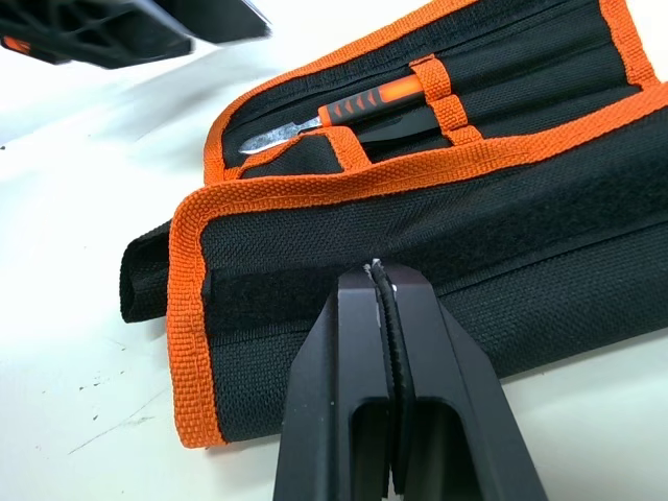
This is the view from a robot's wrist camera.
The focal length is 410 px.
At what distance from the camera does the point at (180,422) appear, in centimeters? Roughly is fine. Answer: 9 centimeters.
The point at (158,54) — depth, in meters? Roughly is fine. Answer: 0.17 meters.
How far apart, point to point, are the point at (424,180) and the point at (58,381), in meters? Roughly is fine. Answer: 0.12 meters.
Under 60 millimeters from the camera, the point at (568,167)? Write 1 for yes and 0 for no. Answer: 0
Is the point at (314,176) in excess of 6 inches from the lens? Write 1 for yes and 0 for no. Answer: 0
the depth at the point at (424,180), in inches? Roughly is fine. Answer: 4 inches.
